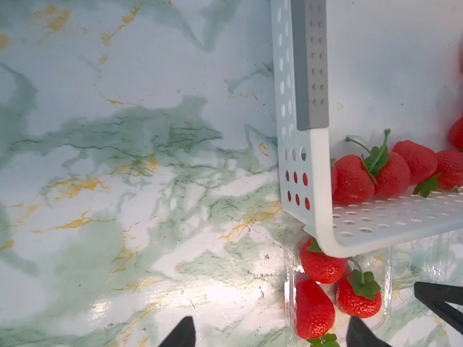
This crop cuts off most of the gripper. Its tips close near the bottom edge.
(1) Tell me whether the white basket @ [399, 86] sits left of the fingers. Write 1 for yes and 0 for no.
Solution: 0
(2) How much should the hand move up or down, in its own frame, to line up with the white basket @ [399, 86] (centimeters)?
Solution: up: 7.4 centimeters
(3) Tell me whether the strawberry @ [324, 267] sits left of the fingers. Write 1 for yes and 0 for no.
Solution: 0
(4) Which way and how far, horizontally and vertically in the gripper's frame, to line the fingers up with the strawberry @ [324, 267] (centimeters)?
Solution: right: 4.9 centimeters; down: 5.0 centimeters
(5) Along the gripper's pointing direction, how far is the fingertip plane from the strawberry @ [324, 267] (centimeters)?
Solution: 8.8 centimeters
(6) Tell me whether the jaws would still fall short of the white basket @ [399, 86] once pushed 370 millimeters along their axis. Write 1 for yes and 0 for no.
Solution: 0
